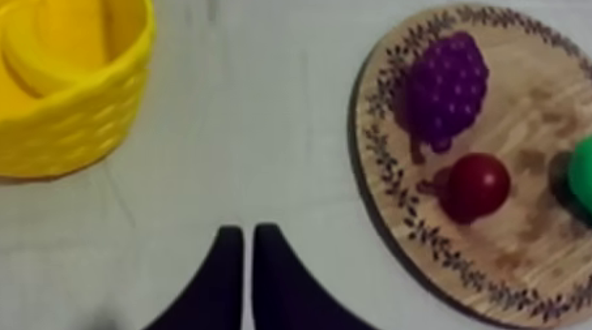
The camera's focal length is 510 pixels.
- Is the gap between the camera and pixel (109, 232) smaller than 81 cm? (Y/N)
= Y
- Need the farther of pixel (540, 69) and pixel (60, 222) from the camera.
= pixel (540, 69)
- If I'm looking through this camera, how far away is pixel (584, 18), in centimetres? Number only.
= 53.2
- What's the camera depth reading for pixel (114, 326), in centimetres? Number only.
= 32.2
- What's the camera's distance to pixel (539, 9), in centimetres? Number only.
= 52.1
